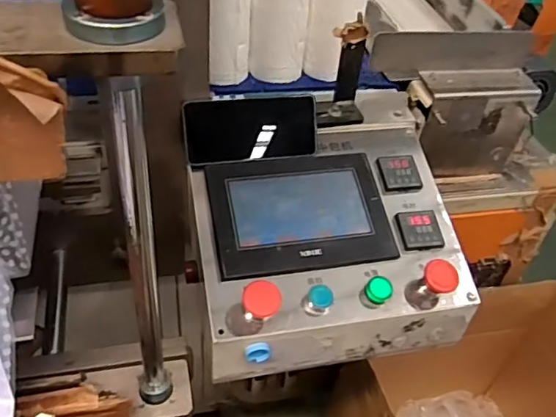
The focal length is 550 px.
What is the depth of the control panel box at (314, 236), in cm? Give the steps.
Edges: (197, 262), (467, 264)
True span across the line of sight ≈ 34.1 cm
Span in the image = √((467 - 197)² + (264 - 262)²) = 270 px
Distance = focal length × true span / span in the image = 550 × 34.1 / 270 = 69.5 cm
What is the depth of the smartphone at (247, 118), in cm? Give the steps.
Edges: (184, 134), (315, 122)
True span across the line of sight ≈ 15.9 cm
Span in the image = √((315 - 184)² + (134 - 122)²) = 132 px
Distance = focal length × true span / span in the image = 550 × 15.9 / 132 = 66.2 cm
